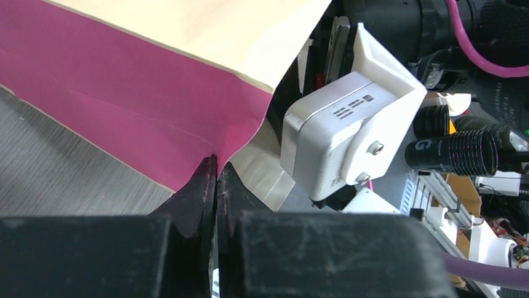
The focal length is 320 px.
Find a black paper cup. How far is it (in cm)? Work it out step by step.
Position in the image: (459, 154)
Opposite edges: (451, 135), (451, 172)
Size in the image = 172 - 135 = 37 px
Actual size ~ 7.5 cm
Distance = focal length * actual size / size in the image = 320 * 7.5 / 37 = 64.9 cm
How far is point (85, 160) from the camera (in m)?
0.323
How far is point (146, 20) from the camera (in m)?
0.109
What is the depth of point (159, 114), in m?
0.133
